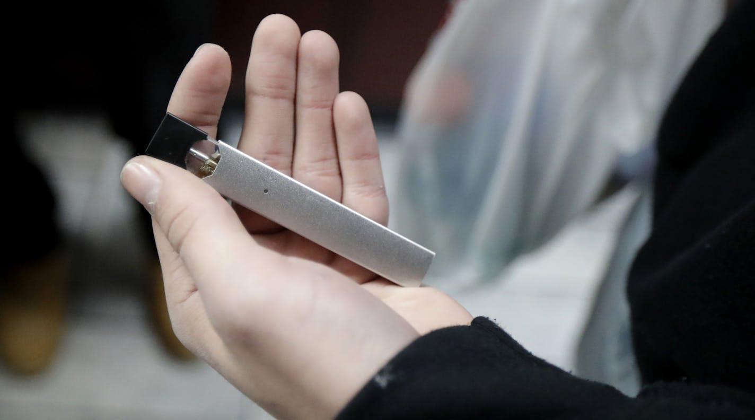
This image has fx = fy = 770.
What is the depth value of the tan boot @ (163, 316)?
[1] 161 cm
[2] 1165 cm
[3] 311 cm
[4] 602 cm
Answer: [1]
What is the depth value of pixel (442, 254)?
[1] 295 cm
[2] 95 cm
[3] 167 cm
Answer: [3]
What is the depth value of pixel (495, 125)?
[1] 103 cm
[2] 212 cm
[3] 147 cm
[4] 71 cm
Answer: [3]
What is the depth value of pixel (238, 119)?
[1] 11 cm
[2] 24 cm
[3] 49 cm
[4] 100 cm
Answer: [4]
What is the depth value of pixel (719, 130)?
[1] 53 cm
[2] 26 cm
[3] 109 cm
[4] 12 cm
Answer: [3]
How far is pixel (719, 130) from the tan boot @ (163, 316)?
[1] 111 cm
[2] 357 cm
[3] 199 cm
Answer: [1]
